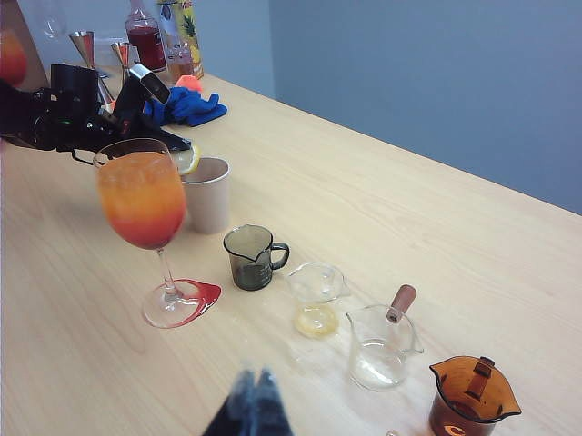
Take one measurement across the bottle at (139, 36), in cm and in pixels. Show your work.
Actual size ≈ 9.0 cm
Edges: (128, 39), (159, 32)
Size in pixels = sqrt((159 - 128)^2 + (39 - 32)^2) = 32 px
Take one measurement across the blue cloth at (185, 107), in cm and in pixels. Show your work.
Actual size ≈ 7.6 cm
Edges: (185, 88), (185, 123)
Size in pixels = 123 - 88 = 35 px
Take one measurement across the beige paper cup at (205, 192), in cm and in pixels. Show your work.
Actual size ≈ 10.9 cm
Edges: (205, 157), (205, 232)
Size in pixels = 232 - 157 = 75 px
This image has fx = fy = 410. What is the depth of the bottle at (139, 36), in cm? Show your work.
Distance from the camera = focal length * actual size / size in pixels = 410 * 9.0 / 32 = 115.3 cm
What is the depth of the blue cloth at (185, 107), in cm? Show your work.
Distance from the camera = focal length * actual size / size in pixels = 410 * 7.6 / 35 = 89.0 cm
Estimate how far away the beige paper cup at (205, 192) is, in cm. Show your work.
Distance from the camera = focal length * actual size / size in pixels = 410 * 10.9 / 75 = 59.6 cm
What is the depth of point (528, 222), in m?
0.607
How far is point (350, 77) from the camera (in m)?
2.047
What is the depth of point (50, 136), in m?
0.536
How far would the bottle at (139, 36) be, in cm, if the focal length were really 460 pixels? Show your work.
Distance from the camera = focal length * actual size / size in pixels = 460 * 9.0 / 32 = 129.4 cm
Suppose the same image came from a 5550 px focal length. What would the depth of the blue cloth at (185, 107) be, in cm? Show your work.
Distance from the camera = focal length * actual size / size in pixels = 5550 * 7.6 / 35 = 1205.1 cm
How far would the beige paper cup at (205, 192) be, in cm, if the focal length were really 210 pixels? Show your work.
Distance from the camera = focal length * actual size / size in pixels = 210 * 10.9 / 75 = 30.5 cm
